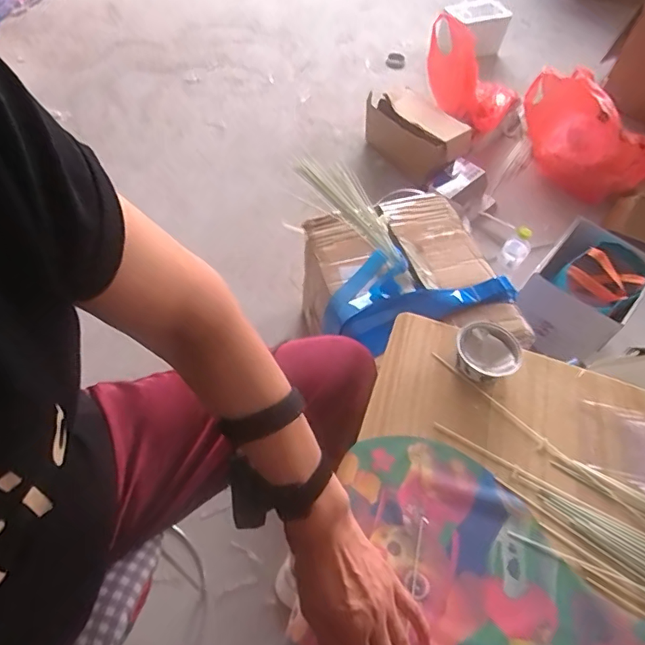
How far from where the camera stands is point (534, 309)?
119.8 cm

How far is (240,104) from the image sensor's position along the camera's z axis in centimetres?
205.1

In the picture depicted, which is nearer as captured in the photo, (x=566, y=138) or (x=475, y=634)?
(x=475, y=634)

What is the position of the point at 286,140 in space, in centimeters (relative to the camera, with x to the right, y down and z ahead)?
(-13.8, -68.9, 186.9)

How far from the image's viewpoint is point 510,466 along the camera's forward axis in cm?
59.0

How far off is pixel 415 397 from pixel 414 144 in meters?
1.26

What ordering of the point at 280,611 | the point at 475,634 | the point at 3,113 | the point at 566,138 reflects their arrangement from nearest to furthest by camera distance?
the point at 3,113
the point at 475,634
the point at 280,611
the point at 566,138

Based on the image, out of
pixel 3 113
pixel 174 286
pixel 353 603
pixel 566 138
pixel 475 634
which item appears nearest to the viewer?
pixel 3 113

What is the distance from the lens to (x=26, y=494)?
27.8cm

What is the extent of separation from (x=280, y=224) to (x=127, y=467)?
1.15 m

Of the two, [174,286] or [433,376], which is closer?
[174,286]

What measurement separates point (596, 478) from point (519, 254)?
2.792 feet

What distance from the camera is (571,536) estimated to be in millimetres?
550

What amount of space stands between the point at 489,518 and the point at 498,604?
8.5 centimetres

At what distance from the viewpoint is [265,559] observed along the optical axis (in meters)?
1.00

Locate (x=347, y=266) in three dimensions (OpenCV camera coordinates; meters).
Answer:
(0.053, -0.116, 1.032)

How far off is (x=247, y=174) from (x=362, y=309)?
0.97m

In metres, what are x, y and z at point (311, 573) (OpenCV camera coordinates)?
(-0.010, 0.227, 0.445)

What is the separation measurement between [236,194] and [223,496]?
105.8cm

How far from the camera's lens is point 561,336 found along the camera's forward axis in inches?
47.08

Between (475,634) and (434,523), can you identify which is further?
(434,523)

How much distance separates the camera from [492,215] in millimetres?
1613

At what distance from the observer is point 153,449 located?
0.54 meters
